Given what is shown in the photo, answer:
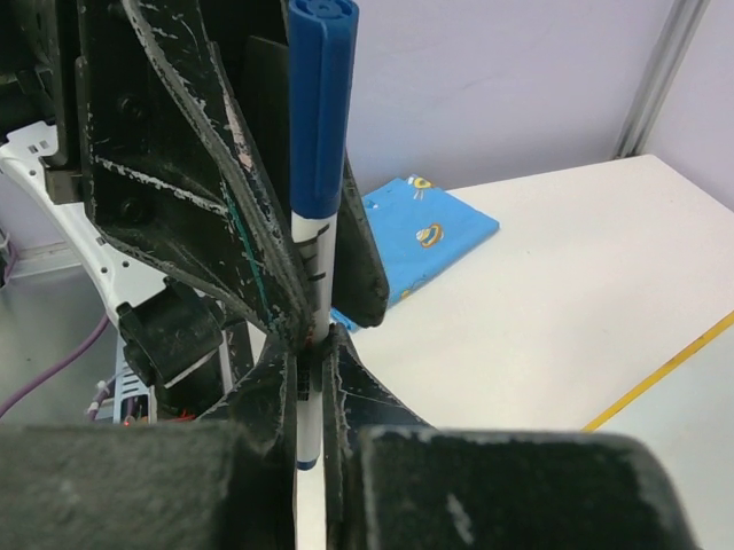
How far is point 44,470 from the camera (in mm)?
30

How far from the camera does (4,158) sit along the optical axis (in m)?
0.388

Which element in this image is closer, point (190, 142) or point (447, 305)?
point (190, 142)

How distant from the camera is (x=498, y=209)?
0.751m

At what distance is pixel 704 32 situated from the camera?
2.433 feet

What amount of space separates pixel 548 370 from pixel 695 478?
8.42 inches

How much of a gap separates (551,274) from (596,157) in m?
0.370

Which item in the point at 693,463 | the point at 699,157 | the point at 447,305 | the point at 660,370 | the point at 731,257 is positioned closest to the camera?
the point at 693,463

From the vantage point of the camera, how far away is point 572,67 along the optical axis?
76.8 cm

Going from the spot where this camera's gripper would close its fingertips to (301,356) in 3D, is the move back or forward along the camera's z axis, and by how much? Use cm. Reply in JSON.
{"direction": "back", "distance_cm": 3.2}

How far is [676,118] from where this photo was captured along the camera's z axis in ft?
2.665

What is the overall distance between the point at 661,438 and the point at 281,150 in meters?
0.346

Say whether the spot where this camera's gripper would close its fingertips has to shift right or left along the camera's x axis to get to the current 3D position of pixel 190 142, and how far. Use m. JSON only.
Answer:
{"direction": "left", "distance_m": 0.027}

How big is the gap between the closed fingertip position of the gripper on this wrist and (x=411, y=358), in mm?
420

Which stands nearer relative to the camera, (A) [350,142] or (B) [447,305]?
(B) [447,305]

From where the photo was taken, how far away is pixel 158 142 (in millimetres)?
129

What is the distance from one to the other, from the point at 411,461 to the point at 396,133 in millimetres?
759

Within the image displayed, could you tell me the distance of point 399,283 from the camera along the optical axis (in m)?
0.621

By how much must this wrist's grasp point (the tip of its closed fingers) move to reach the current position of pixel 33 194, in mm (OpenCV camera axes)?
(-264, -85, 241)

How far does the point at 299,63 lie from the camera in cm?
8.5

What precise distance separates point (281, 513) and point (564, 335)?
579 mm

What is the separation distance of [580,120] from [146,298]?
0.742m

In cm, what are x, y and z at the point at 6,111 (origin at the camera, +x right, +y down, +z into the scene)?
(-30.2, -13.8, 38.5)

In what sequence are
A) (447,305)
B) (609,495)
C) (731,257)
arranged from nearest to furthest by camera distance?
(609,495) < (447,305) < (731,257)

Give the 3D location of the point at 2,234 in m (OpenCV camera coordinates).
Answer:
(-0.506, -0.057, 0.638)

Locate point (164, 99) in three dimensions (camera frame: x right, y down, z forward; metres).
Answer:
(-0.052, -0.046, 0.124)

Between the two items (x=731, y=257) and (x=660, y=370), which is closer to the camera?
(x=660, y=370)
